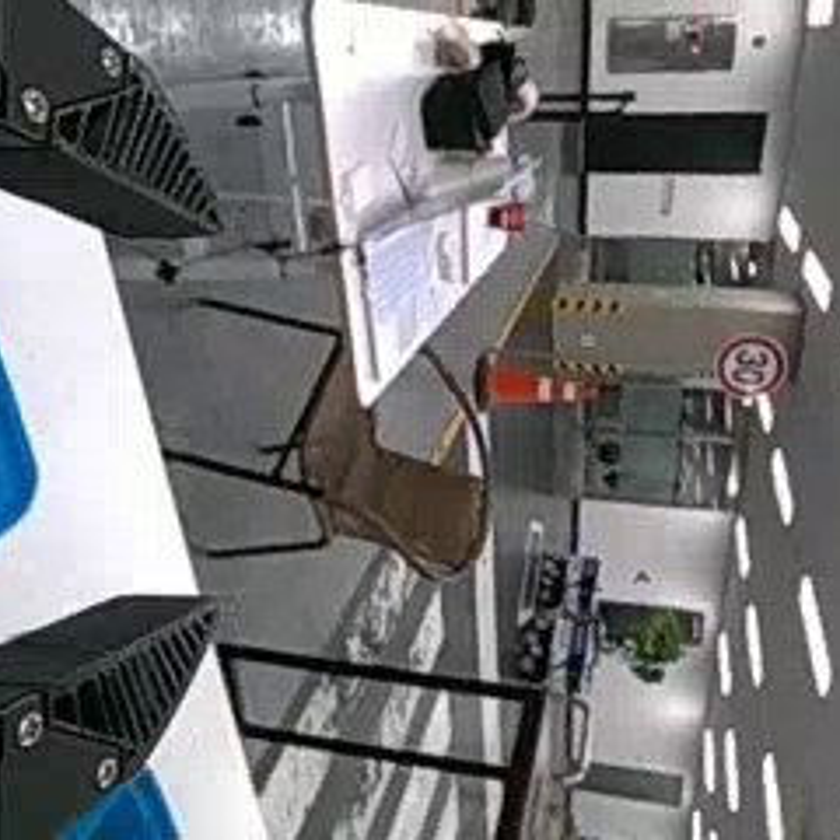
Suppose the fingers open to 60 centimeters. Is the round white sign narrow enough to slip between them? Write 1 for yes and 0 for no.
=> 1
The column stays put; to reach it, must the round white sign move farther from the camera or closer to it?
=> Farther.
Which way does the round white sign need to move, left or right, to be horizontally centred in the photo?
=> Left.
